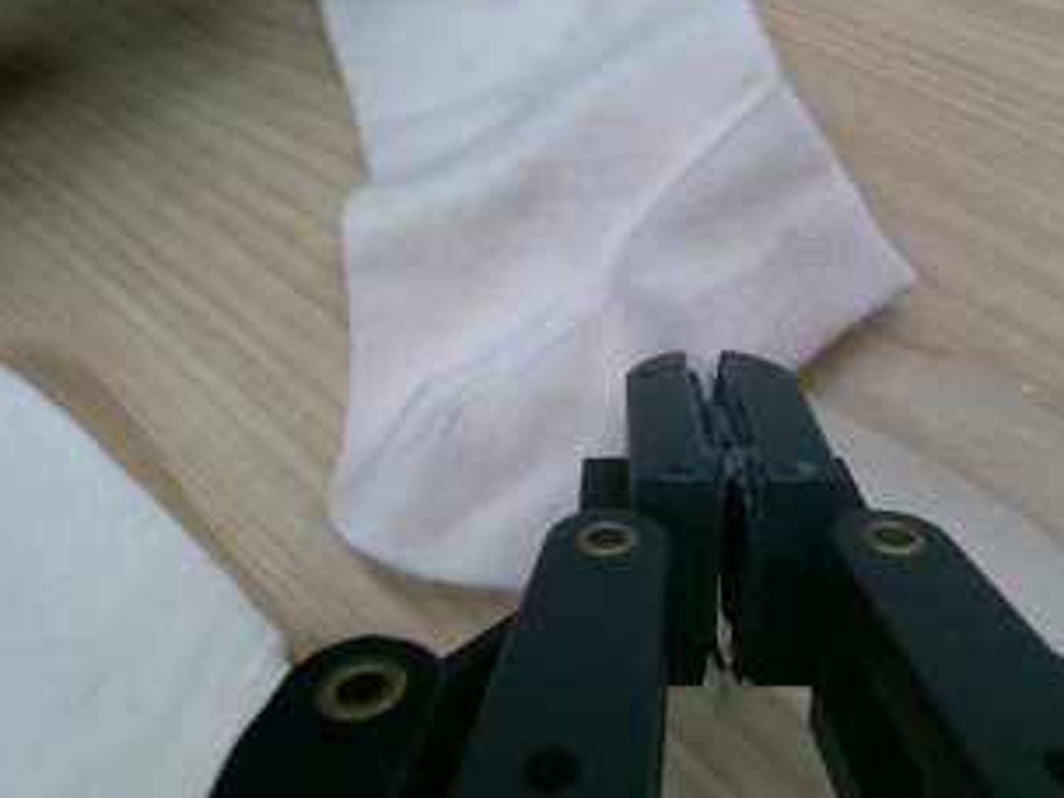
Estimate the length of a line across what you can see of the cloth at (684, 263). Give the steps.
Real span ≈ 9.7 cm
Edges: (348, 273), (897, 258)
Span in pixels = √((897 - 348)² + (273 - 258)²) = 549 px
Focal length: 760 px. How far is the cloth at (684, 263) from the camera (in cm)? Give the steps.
Distance from the camera = focal length × real span / span in pixels = 760 × 9.7 / 549 = 13.4 cm
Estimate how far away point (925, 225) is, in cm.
13.1
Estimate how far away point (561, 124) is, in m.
0.139
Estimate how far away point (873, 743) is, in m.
0.065
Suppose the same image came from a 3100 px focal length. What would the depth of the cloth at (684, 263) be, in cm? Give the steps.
Distance from the camera = focal length × real span / span in pixels = 3100 × 9.7 / 549 = 54.8 cm
